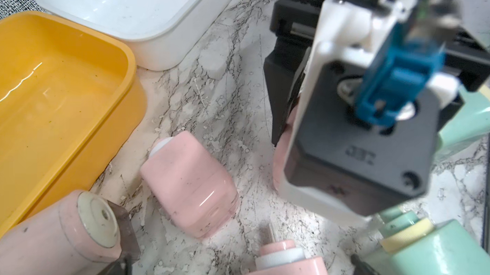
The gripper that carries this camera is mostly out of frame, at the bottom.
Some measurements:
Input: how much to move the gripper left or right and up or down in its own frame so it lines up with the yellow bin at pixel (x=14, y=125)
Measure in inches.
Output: The in-plane displacement from the gripper axis to the yellow bin at pixel (x=14, y=125) amounts to 11.4 in to the left and 1.3 in down.
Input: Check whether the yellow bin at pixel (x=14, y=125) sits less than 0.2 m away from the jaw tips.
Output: No.
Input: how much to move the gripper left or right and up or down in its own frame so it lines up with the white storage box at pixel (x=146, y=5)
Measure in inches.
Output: Shift 5.9 in to the left and 4.1 in up.
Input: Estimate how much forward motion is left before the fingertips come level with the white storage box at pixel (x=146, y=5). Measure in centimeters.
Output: Around 39.4 cm forward.
